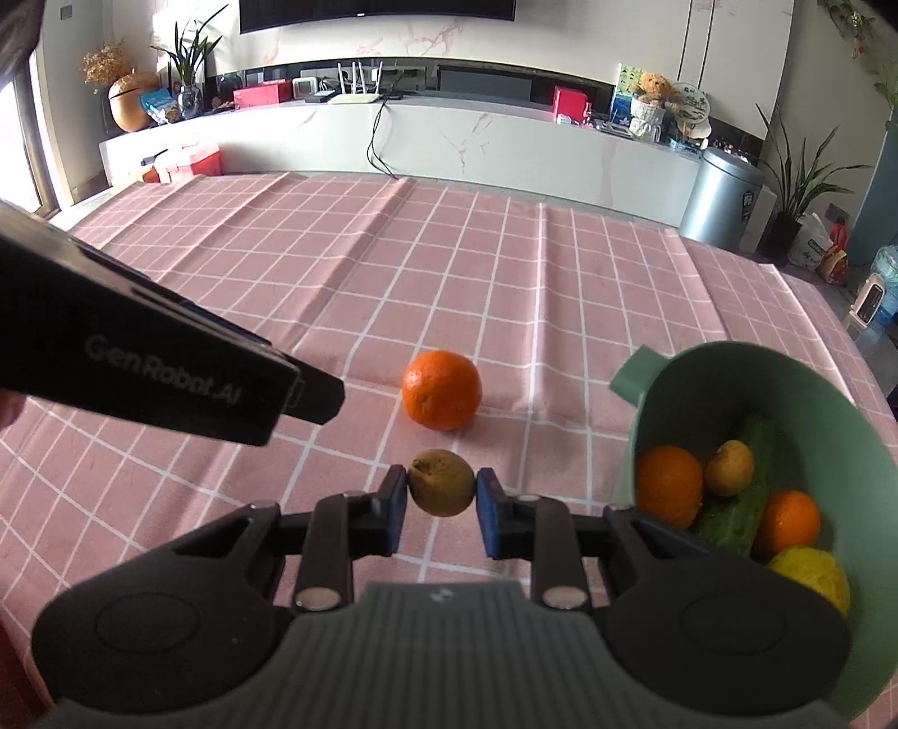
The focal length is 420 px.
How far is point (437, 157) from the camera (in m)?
1.478
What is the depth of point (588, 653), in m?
0.043
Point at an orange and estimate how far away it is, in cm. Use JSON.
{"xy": [441, 386], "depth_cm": 21.1}
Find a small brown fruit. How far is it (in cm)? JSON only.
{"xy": [441, 476], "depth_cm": 13.6}
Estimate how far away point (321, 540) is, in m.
0.074
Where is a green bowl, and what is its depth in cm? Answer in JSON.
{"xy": [693, 398], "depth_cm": 18.5}
